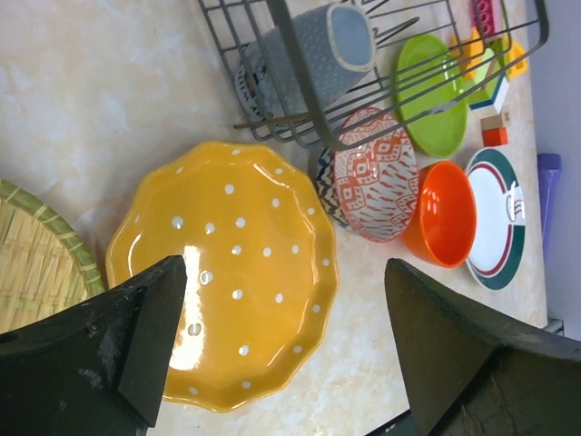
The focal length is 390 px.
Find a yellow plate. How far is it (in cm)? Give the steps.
Pixel: (226, 209)
Edges: (176, 161), (283, 386)
Span in the image = sqrt((283 - 176)^2 + (386 - 161)^2) = 249 px
True span ≈ 19.1 cm
Distance from the camera = focal length * true span / span in the image = 390 * 19.1 / 249 = 29.9 cm
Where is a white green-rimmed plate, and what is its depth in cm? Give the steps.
Pixel: (493, 262)
Edges: (495, 149), (496, 289)
Span in the image = sqrt((496 - 495)^2 + (289 - 149)^2) = 140 px
True span ≈ 19.9 cm
Distance from the camera = focal length * true span / span in the image = 390 * 19.9 / 140 = 55.4 cm
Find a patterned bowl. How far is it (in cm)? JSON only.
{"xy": [376, 167], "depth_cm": 39.5}
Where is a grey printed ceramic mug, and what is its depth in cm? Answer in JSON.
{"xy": [333, 29], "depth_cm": 22.8}
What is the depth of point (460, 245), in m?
0.429
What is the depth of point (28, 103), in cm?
23.1
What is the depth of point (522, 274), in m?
0.653
